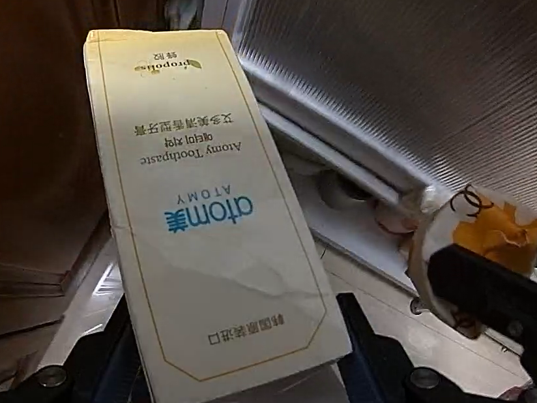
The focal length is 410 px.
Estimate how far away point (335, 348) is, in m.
0.087
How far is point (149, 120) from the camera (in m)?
0.104
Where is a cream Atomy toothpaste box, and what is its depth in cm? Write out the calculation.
Position in the image: (207, 212)
Edge pixels: (113, 229), (289, 181)
Span in pixels = sqrt((289 - 113)^2 + (229 - 181)^2) = 182 px
Physical span ≈ 4.5 cm
Depth = focal length * physical span / span in pixels = 410 * 4.5 / 182 = 10.1 cm
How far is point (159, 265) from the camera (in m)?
0.089
